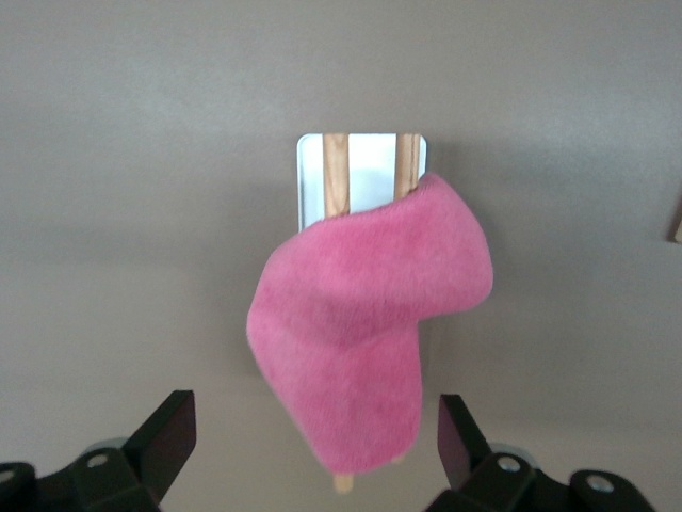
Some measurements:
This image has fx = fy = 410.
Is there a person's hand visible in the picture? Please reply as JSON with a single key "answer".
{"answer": "no"}
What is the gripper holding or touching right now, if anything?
Nothing, it's open and empty.
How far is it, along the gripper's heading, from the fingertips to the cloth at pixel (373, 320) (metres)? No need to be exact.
approx. 0.09 metres
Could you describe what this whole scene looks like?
A fuzzy pink piece of fabric lies draped over a white object with rounded corners and two wooden strips on a plain greyish-beige surface. Two black gripper fingers reach in from the bottom corners, and a small bit of something light brown shows at the right edge.
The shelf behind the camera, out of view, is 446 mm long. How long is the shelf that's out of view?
The shelf is 446 mm long.
